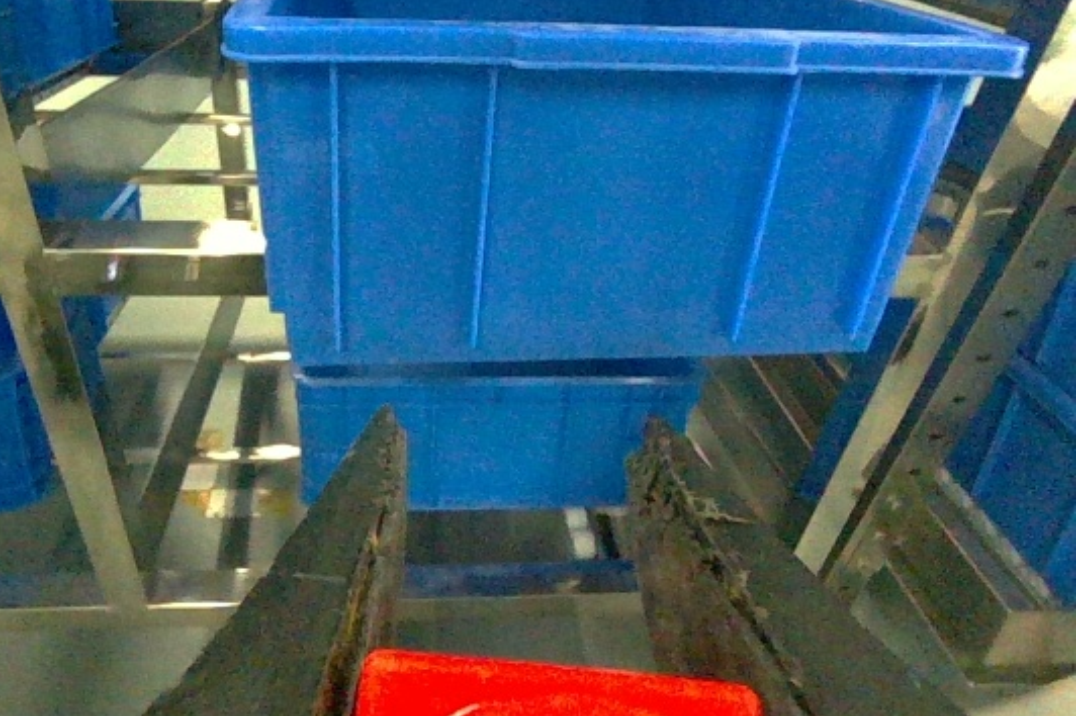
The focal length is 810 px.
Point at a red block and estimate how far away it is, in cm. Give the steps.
Location: (409, 686)
Edges: (361, 685), (743, 685)
Apparent size = 743 - 361 = 382 px
Real size: about 3.4 cm
Depth = focal length * real size / apparent size = 810 * 3.4 / 382 = 7.2 cm
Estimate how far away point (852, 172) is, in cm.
37.1
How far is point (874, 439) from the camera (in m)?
0.701
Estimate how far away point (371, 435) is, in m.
0.088
